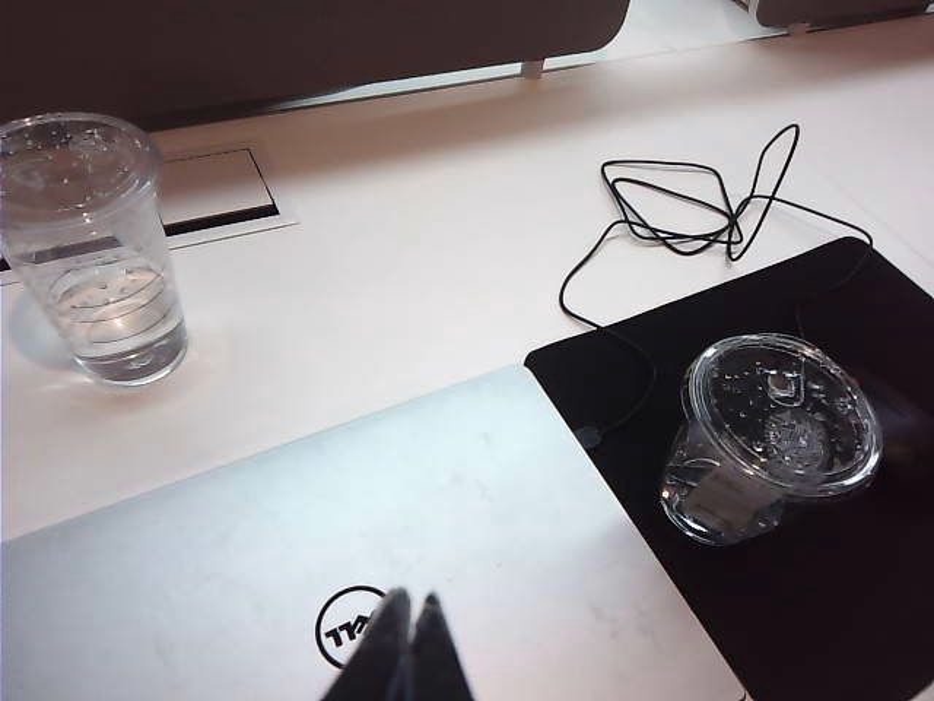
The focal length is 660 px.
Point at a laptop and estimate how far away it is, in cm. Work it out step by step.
Pixel: (231, 583)
Endpoints: (29, 533), (638, 533)
Apparent size = 638 - 29 = 609 px
Actual size ≈ 32.6 cm
Distance from the camera = focal length × actual size / apparent size = 660 × 32.6 / 609 = 35.3 cm
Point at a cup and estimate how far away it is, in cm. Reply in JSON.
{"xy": [82, 234], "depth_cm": 32.3}
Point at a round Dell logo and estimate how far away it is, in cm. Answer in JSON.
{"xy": [345, 614], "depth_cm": 33.5}
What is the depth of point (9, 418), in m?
0.402
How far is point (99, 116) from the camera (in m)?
0.357
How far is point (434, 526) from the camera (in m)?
0.370
